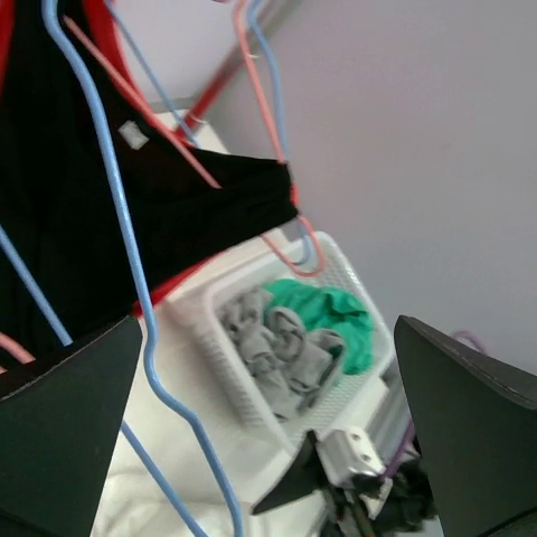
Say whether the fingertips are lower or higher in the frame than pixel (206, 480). higher
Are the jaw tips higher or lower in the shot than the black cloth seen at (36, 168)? lower
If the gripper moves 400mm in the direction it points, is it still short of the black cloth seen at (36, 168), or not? no
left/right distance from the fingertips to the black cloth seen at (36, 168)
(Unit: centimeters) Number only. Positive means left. 22.2
